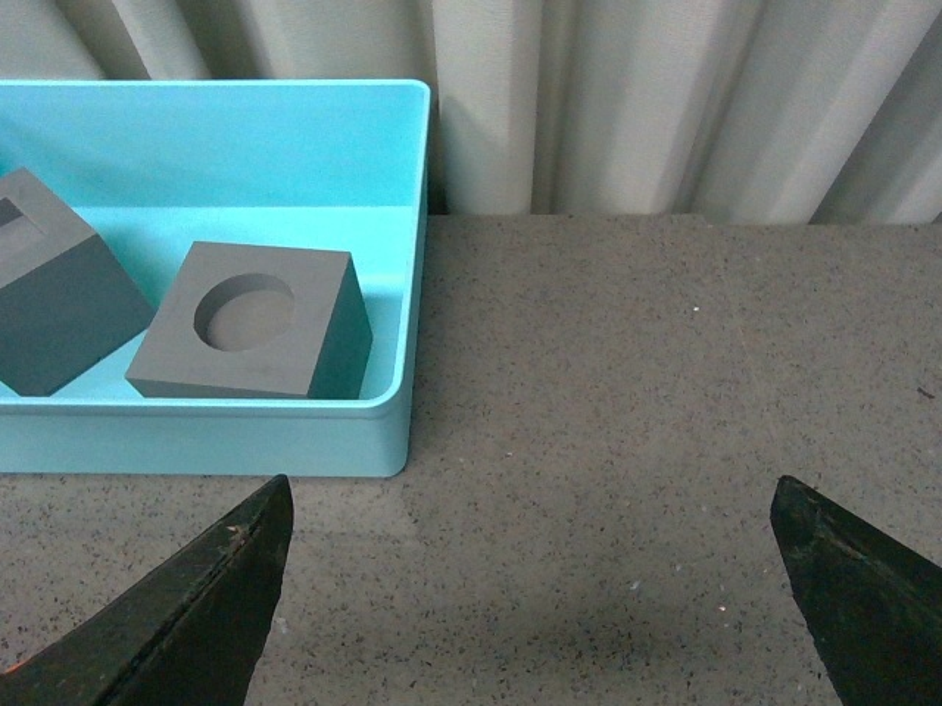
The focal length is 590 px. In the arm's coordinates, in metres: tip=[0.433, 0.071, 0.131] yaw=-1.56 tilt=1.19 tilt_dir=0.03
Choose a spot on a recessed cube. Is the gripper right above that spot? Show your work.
Recessed cube: pixel (253, 322)
Where the gripper would land: (509, 696)
Offset right in the picture ~ -0.127 m
Offset up in the picture ~ 0.156 m
Picture right, in the arm's axes = (cos(yaw), sin(yaw)) = (cos(-1.56), sin(-1.56)) = (0.011, -1.000)
Picture up, in the arm's axes = (-sin(yaw), cos(yaw)) = (1.000, 0.011)
Move = offset right * picture right + offset up * picture up = -0.127 * (0.011, -1.000) + 0.156 * (1.000, 0.011) = (0.155, 0.129) m
Target = tip + move = (0.433, 0.071) + (0.155, 0.129) = (0.588, 0.200) m
Distance to move = sqrt(0.155**2 + 0.129**2) = 0.202 m
Lined up (within 0.02 m)? 0.202 >= 0.02, so no
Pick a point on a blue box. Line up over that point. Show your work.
Blue box: pixel (168, 165)
Where the gripper would land: (509, 696)
Offset right in the picture ~ -0.236 m
Offset up in the picture ~ 0.326 m
Picture right, in the arm's axes = (cos(yaw), sin(yaw)) = (cos(-1.56), sin(-1.56)) = (0.011, -1.000)
Picture up, in the arm's axes = (-sin(yaw), cos(yaw)) = (1.000, 0.011)
Move = offset right * picture right + offset up * picture up = -0.236 * (0.011, -1.000) + 0.326 * (1.000, 0.011) = (0.323, 0.240) m
Target = tip + move = (0.433, 0.071) + (0.323, 0.240) = (0.756, 0.311) m
Distance to move = sqrt(0.323**2 + 0.240**2) = 0.402 m
Lined up before the move (within 0.02 m)? 0.402 >= 0.02, so no
